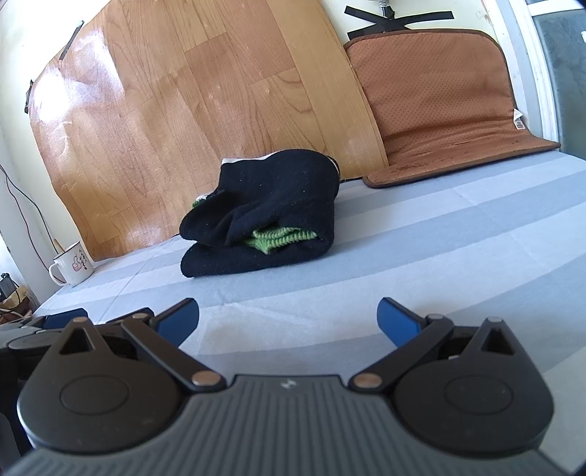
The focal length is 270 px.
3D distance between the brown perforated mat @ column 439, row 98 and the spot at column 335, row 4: 24.6 centimeters
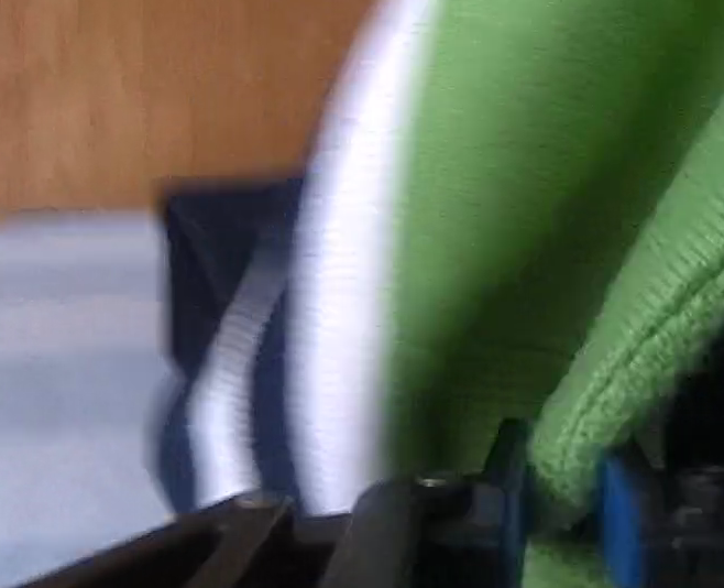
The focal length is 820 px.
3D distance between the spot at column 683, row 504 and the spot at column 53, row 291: 36.1 centimeters
